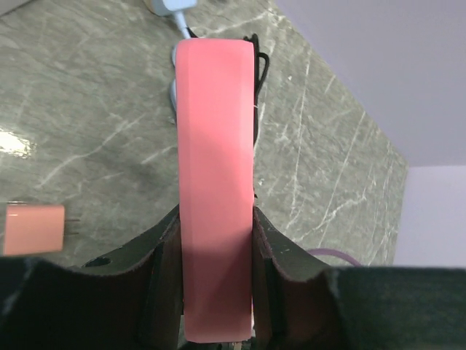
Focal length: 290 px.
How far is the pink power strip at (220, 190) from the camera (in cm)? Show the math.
True size ≈ 2.8 cm
Endpoints: (180, 190), (253, 190)
Size in the image = 253 − 180 = 73 px
Distance from the camera = focal length × true size ÷ size in the image = 290 × 2.8 ÷ 73 = 11.1 cm
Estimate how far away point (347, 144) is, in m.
0.63
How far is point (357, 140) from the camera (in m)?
0.66
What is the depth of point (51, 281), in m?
0.04
